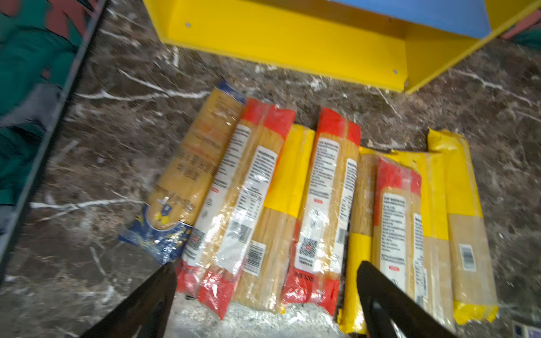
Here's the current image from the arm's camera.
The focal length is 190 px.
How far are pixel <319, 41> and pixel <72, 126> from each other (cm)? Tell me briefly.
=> The real-world distance between pixel <319, 41> and pixel <72, 126> is approximately 45.7 cm.
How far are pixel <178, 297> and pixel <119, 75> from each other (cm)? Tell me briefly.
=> The real-world distance between pixel <178, 297> and pixel <119, 75> is approximately 33.9 cm.
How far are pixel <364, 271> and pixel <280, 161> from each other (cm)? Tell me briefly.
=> The real-world distance between pixel <364, 271> and pixel <280, 161> is approximately 21.3 cm.
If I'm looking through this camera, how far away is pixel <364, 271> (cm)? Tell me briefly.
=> From where the picture was taken, pixel <364, 271> is about 9.0 cm away.
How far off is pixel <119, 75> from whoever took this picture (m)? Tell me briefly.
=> Measured from the camera, pixel <119, 75> is 0.317 m away.
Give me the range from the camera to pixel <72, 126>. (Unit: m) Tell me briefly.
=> Along the camera's viewing axis, pixel <72, 126> is 0.288 m out.
